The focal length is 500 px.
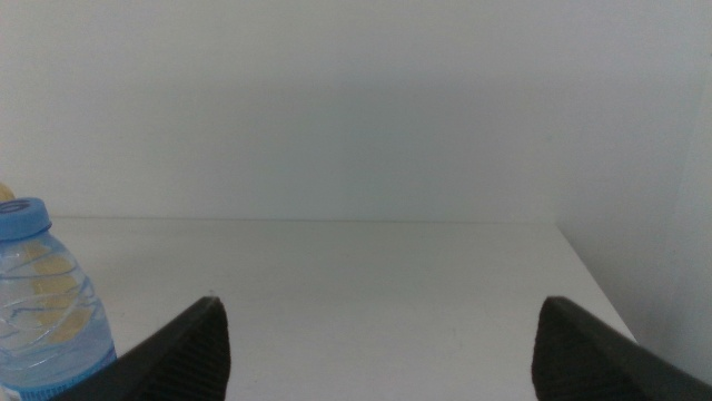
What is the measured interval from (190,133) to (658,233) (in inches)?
24.13

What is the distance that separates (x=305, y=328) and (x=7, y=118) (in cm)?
50.5

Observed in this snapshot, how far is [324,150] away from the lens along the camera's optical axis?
0.639m

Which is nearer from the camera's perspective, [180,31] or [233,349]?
[233,349]

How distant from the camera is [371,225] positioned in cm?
65.1

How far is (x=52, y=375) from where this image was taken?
11.00 inches

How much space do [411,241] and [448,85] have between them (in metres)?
0.191

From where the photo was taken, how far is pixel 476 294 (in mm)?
499

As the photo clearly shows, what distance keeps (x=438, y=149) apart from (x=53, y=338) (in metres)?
0.464

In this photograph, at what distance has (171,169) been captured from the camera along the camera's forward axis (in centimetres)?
66.4

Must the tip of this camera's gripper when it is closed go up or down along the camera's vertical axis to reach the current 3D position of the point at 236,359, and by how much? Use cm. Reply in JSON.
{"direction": "down", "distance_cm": 9.7}

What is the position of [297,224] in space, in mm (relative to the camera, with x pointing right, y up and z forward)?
(-77, -32, 658)

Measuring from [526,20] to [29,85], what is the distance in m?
0.606

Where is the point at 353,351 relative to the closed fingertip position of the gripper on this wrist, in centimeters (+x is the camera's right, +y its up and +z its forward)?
(-0.9, -9.4, 29.9)

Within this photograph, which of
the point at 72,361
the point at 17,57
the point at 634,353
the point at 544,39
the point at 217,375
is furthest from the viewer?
the point at 17,57

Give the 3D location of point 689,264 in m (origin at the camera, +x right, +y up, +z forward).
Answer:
(0.406, -0.079, 0.616)

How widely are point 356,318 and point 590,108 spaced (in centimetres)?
37.6

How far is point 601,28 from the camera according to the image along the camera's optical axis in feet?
1.846

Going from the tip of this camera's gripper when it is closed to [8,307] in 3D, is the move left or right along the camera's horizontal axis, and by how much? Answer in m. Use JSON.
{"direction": "left", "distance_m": 0.188}

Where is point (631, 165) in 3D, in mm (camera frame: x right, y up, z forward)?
(337, 42, 621)

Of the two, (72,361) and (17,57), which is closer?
(72,361)

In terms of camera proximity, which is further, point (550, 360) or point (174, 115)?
point (174, 115)

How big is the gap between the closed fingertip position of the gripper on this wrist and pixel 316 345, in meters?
0.320

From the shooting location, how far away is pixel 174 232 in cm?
63.9

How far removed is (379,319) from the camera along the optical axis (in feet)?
1.506

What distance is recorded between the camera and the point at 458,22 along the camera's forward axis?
57.0 cm

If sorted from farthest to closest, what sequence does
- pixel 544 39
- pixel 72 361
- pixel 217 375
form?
1. pixel 544 39
2. pixel 72 361
3. pixel 217 375
